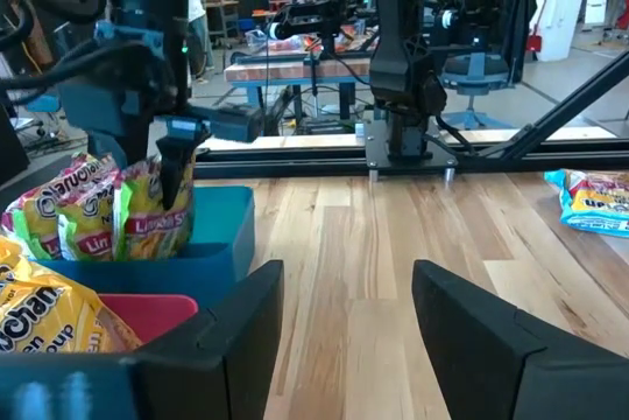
How far sideways must you move the gripper to be aligned with the Maruchan beef packet @ (628, 204), in metres? 0.312 m to the right, more or less.
Moving forward 0.3 m along where it's aimed, does the hand stay short of the teal bin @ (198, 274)? no
How much does the wrist need to advance for the fingertips to be even with the Maruchan beef packet @ (628, 204), in metres? 0.275 m in the pointing direction.
which way to nudge the arm for the teal bin, left or right Left, that's it.
